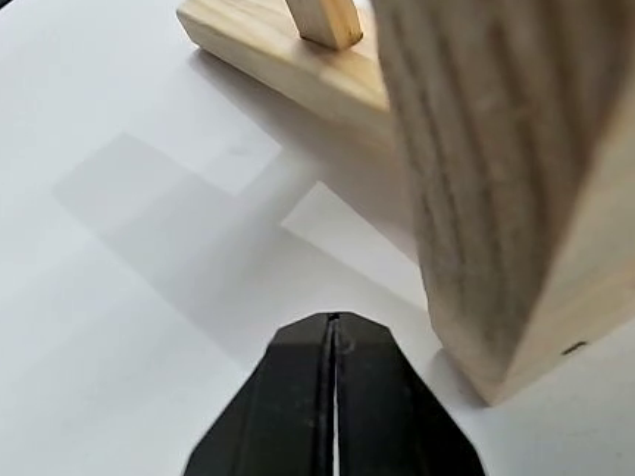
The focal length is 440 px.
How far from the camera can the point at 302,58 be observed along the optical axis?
0.579ft

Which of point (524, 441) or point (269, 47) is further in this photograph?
point (269, 47)

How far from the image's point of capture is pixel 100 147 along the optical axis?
24.3 centimetres

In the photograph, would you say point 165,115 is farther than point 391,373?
Yes

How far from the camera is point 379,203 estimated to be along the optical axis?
16.0cm

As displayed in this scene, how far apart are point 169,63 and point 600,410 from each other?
0.259 metres

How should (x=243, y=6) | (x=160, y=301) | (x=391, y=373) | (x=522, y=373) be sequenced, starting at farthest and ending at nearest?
(x=243, y=6)
(x=160, y=301)
(x=522, y=373)
(x=391, y=373)

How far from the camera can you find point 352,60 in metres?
0.164

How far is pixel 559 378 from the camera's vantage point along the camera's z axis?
0.356 ft

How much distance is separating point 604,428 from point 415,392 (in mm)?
66

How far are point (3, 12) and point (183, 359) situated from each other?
0.416 meters

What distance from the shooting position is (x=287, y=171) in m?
0.185

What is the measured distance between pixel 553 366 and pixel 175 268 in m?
0.135

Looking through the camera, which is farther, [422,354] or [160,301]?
[160,301]

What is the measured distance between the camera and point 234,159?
0.657ft

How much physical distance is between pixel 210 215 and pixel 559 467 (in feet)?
0.486

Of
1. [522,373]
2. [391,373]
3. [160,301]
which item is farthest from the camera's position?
[160,301]

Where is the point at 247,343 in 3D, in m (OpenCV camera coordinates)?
(-0.023, 0.035, 0.146)

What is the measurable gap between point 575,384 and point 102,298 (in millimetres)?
170

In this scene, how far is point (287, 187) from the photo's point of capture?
0.591 feet

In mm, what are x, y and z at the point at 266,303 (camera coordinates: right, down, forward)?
(-18, 23, 152)

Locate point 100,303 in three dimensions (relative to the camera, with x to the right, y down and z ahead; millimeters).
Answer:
(-87, 27, 180)

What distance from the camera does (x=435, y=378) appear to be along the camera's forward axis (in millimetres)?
118
